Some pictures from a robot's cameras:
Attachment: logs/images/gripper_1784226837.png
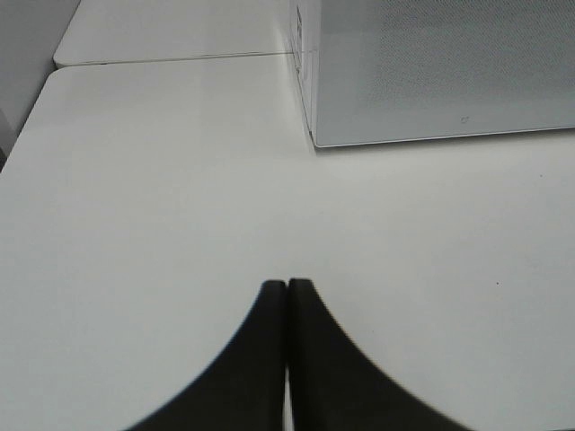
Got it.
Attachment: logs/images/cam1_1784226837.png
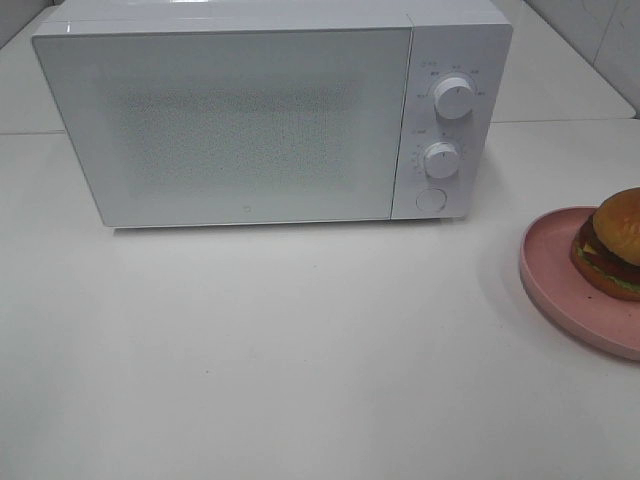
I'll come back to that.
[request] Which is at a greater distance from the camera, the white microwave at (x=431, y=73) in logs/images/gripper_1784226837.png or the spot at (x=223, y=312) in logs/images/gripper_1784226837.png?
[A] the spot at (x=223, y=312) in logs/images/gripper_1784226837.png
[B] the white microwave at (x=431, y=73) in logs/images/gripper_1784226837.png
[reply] B
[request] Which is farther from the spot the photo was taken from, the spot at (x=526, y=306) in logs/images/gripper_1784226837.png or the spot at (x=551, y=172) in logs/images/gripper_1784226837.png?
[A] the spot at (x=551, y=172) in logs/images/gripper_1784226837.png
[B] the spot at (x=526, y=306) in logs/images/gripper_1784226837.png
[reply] A
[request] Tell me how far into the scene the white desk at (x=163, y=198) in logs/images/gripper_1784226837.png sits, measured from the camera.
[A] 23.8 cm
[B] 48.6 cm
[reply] B
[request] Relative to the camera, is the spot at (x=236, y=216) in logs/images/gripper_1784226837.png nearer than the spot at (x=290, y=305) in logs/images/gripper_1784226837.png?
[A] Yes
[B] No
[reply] B
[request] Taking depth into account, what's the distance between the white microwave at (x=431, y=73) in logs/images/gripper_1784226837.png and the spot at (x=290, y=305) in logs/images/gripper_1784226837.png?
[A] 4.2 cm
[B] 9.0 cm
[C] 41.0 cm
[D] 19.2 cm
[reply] C
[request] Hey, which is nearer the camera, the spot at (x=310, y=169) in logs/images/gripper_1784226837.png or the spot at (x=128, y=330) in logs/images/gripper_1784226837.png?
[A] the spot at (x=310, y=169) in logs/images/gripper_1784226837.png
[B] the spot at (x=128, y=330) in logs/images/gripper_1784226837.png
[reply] B
